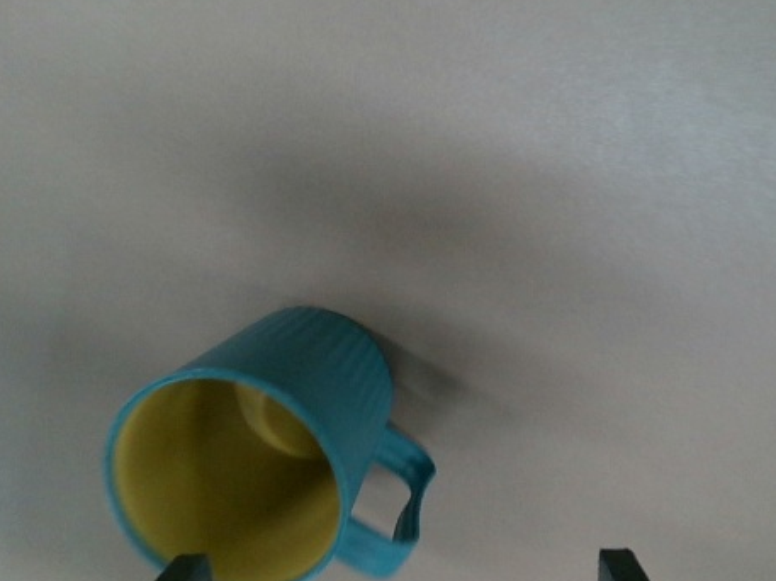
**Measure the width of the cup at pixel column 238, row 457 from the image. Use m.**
0.103 metres

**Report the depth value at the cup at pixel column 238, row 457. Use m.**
0.287 metres

